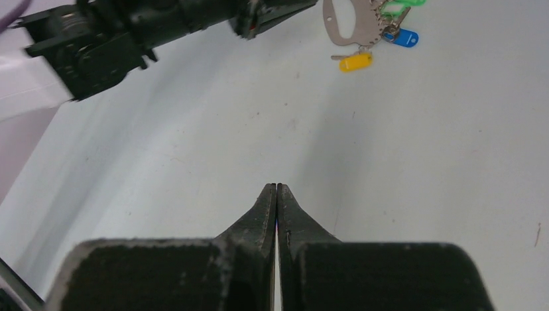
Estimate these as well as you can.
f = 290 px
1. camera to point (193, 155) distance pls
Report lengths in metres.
0.473m
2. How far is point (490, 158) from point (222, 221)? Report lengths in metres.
0.354m
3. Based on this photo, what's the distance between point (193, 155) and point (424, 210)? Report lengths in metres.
0.346m
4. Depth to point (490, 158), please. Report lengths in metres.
0.327m
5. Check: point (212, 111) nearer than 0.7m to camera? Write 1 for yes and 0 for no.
1
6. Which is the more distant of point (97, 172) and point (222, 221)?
point (97, 172)
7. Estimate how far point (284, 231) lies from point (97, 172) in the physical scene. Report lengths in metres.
0.563m
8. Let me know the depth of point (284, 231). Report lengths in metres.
0.086m
